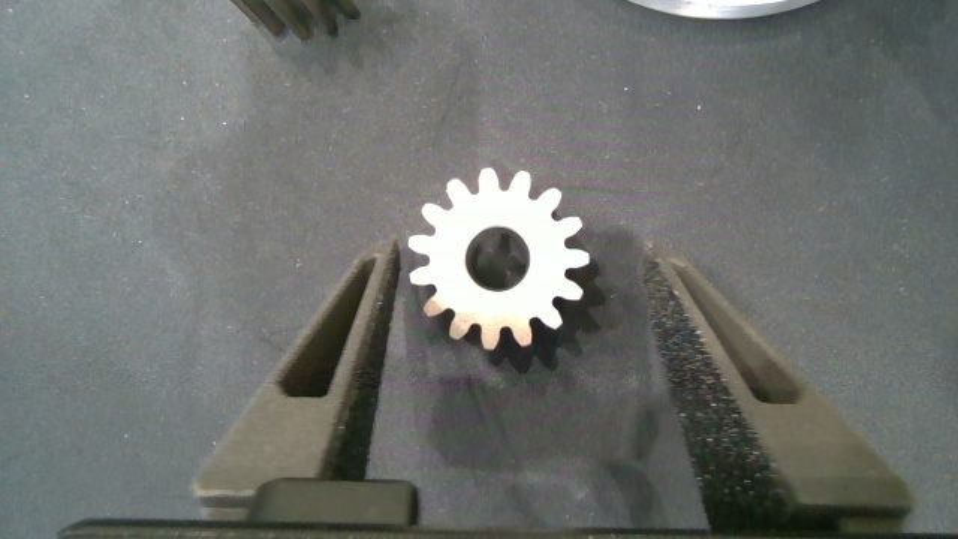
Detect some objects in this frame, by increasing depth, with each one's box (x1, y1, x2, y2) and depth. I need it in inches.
1. dark ridged part: [644, 261, 787, 532], 3.0 in
2. silver metal gear: [409, 168, 590, 350], 4.4 in

